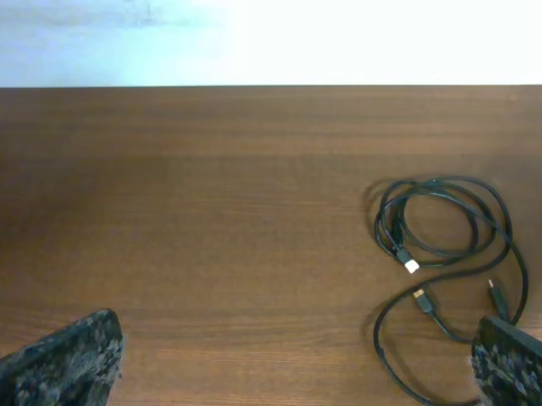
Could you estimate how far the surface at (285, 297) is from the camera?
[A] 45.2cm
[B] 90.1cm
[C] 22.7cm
A
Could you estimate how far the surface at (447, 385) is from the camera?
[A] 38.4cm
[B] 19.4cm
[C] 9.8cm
A
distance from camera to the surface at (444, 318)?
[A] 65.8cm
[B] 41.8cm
B
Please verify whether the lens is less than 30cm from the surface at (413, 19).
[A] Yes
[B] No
B
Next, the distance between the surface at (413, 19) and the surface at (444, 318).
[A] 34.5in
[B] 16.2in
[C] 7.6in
B
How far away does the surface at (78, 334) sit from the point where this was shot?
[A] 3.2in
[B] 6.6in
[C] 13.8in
A
